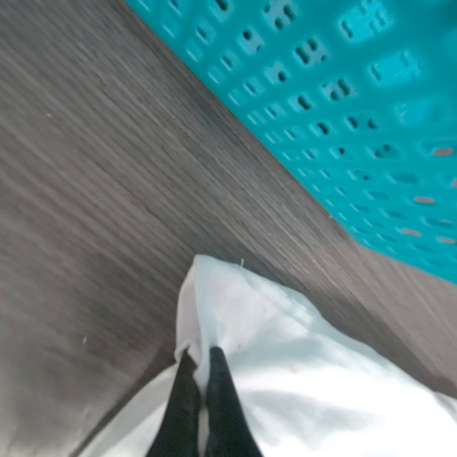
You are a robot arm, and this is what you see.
**How far to the left or right of where the gripper is pointing is the teal basket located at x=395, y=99, in centimetres? Format: JSON Positive means right.**
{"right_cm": 4.6}

**Which way, up or down in its own camera frame, should the end effector shift to point directly at the teal basket? Format: JSON**
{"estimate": "up"}

